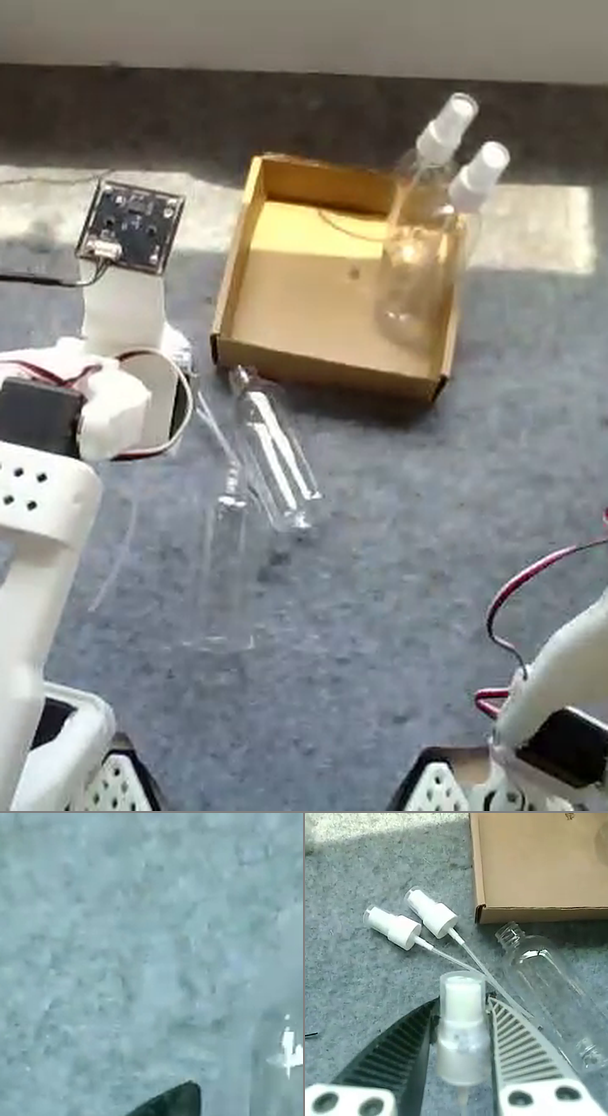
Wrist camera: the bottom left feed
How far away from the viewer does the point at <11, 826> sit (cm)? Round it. Around 16 centimetres.
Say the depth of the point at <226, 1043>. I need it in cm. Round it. It's roughly 16 centimetres from the lens.
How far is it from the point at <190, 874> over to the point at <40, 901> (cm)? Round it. Estimated: 4 centimetres.
